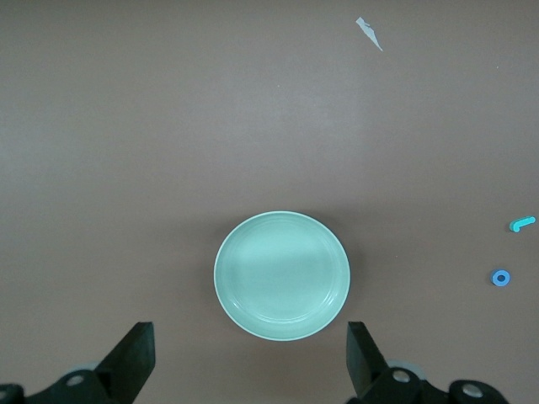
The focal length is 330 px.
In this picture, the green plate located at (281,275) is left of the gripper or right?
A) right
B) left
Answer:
A
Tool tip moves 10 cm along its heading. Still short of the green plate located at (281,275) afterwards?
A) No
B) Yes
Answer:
B
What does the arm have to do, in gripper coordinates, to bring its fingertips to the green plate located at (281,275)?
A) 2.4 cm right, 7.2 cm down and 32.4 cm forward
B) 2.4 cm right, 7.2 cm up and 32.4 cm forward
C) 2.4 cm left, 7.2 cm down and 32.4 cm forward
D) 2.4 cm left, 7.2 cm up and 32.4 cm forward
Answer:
A
